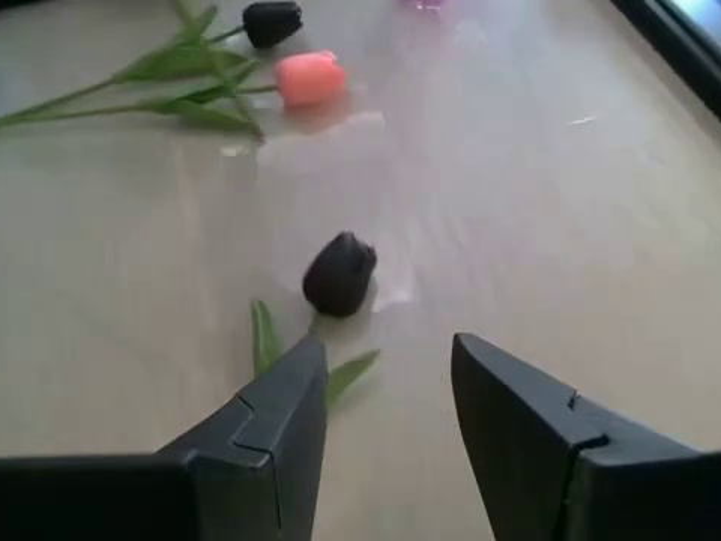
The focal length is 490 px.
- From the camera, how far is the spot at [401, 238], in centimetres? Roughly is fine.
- about 30 cm
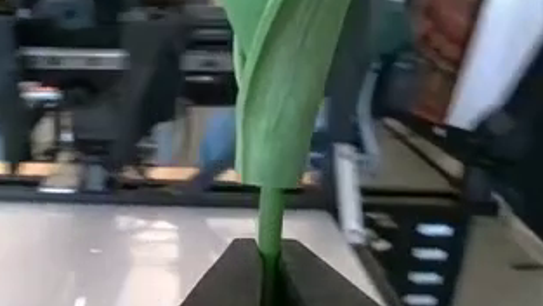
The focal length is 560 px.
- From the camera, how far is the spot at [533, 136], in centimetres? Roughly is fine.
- about 88 cm
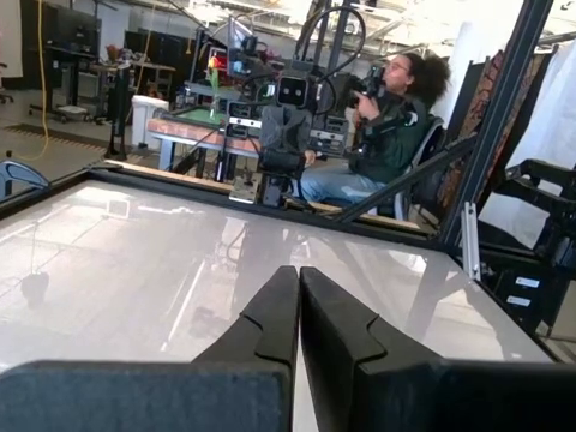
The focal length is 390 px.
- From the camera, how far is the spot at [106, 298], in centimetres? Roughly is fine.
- about 40 cm
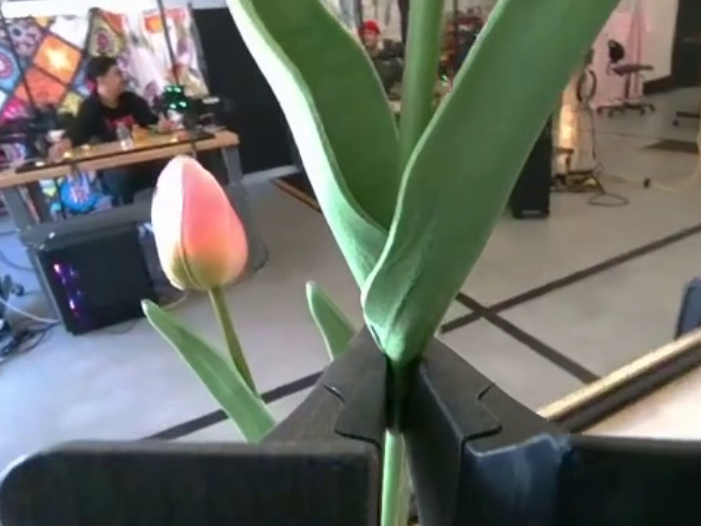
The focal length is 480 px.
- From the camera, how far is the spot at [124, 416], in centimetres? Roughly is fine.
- about 187 cm
